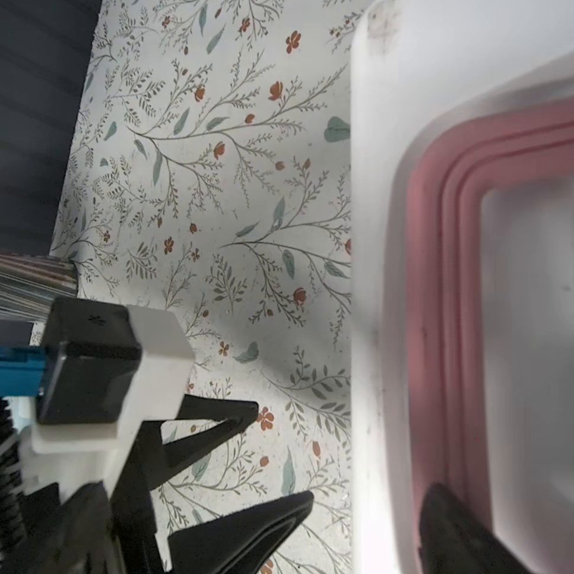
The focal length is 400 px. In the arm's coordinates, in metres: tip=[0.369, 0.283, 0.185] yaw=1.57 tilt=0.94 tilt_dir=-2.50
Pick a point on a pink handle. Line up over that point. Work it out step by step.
Pink handle: at (433, 301)
Spot straight below the gripper: (348, 473)
Offset right in the picture ≈ 0.035 m
Offset up in the picture ≈ 0.047 m
Picture right, in the arm's axes = (cos(yaw), sin(yaw)) = (cos(1.57), sin(1.57)) = (0.001, 1.000)
Picture up, in the arm's axes = (-sin(yaw), cos(yaw)) = (-1.000, 0.001)
Move = offset right × picture right + offset up × picture up = 0.035 × (0.001, 1.000) + 0.047 × (-1.000, 0.001) = (-0.047, 0.035) m
Goal = tip + move = (0.369, 0.283) + (-0.047, 0.035) = (0.322, 0.318) m
Distance to move = √((-0.047)² + 0.035²) = 0.059 m
Lined up before the move (within 0.02 m)? 0.059 ≥ 0.02, so no
